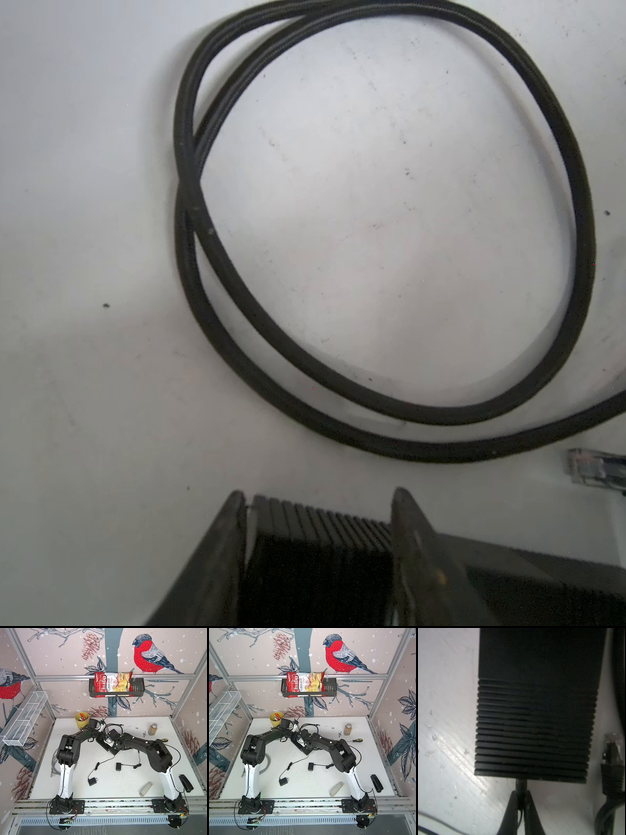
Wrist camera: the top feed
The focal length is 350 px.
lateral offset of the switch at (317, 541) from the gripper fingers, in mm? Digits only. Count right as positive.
+1
